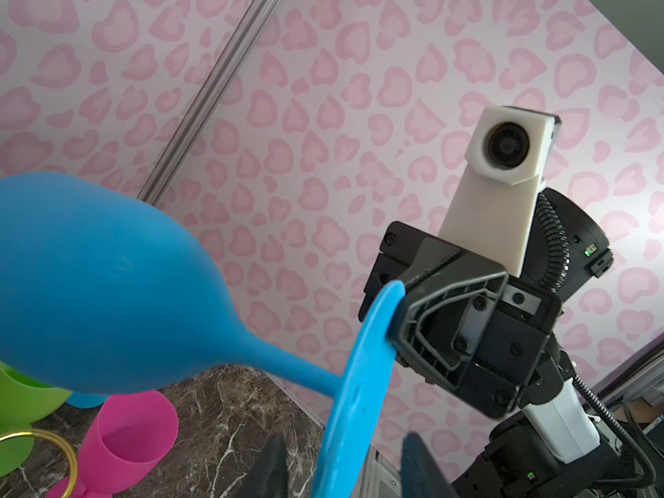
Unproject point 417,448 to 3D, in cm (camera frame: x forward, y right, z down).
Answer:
(8.3, 2.1, 4.5)

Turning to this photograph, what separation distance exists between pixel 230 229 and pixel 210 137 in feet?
0.648

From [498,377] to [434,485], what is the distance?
122 mm

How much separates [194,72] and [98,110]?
7.66 inches

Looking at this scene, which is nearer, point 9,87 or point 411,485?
point 411,485

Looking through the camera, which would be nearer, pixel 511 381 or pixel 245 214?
pixel 511 381

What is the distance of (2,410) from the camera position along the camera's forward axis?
1.167 feet

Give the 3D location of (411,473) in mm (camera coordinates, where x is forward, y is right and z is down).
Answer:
(81, 19, 49)

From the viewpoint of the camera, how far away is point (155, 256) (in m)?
0.127

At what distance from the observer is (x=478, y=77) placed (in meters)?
0.669

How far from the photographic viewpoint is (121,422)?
0.417 metres

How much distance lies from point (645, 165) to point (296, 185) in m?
0.683

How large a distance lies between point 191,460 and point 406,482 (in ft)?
1.949

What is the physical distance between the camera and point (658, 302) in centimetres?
67.1

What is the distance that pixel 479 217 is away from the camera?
0.631 feet

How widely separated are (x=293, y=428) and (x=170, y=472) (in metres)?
0.275

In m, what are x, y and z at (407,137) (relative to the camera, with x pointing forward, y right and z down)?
(0.719, 0.155, -0.214)

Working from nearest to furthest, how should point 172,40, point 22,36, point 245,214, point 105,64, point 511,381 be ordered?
point 511,381
point 22,36
point 105,64
point 172,40
point 245,214

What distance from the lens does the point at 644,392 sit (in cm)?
68.3

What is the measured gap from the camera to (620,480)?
0.384 meters

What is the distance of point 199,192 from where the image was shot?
835mm

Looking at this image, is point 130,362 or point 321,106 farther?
point 321,106

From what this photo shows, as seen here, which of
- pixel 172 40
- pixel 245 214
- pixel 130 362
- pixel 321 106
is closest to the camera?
pixel 130 362
